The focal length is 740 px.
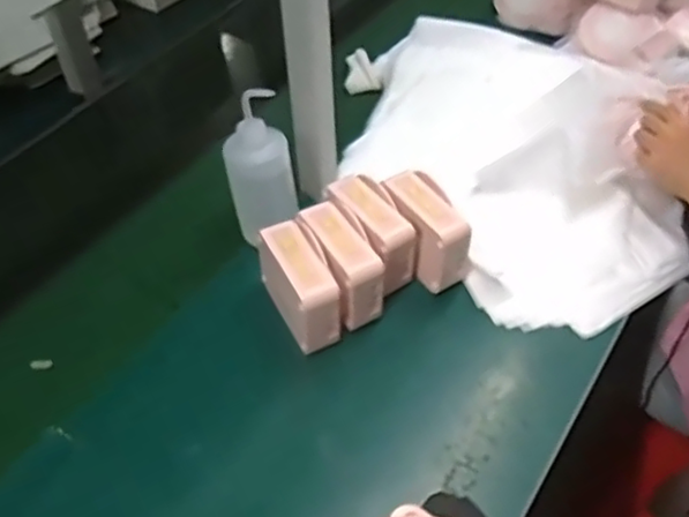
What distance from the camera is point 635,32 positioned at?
1071 millimetres

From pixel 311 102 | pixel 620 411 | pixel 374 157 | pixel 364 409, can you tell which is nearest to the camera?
pixel 364 409

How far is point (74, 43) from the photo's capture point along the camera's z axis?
106.0 cm

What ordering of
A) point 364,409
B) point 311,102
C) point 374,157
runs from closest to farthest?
point 364,409, point 311,102, point 374,157

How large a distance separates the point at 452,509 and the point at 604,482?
29.73 inches

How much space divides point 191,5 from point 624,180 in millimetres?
825

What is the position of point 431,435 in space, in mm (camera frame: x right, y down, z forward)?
(88, 180, 747)

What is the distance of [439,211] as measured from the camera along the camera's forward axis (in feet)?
2.720

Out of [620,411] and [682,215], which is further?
[620,411]

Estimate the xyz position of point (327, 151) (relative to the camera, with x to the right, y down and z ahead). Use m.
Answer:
(-0.022, -0.135, 0.929)

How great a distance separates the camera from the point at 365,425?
74.7 centimetres

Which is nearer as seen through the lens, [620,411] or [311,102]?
[311,102]

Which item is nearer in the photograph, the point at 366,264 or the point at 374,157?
the point at 366,264

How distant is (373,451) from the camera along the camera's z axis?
731 millimetres

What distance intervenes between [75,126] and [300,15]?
0.411 meters

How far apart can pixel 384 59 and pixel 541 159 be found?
348 millimetres

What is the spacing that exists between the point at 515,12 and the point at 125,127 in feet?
2.190

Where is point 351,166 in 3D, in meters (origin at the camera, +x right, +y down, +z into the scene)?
(0.010, -0.126, 1.010)

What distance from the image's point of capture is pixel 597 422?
1337 millimetres

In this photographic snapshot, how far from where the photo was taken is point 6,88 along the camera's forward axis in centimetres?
109.1

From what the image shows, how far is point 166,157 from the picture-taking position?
1.095 m

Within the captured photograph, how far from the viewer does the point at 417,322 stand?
2.750ft

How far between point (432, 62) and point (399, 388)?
20.59 inches
